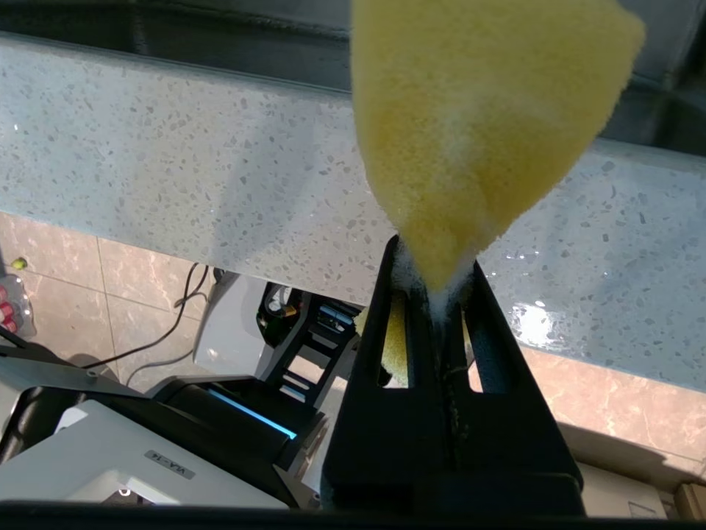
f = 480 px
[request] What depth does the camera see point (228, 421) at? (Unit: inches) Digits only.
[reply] 19.4
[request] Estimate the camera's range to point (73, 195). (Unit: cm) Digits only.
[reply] 28.0
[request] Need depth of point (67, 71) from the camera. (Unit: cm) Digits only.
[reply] 24.5
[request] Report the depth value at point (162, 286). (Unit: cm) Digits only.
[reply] 146.2
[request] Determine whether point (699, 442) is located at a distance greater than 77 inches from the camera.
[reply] no
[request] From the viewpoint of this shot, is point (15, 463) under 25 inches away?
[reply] yes
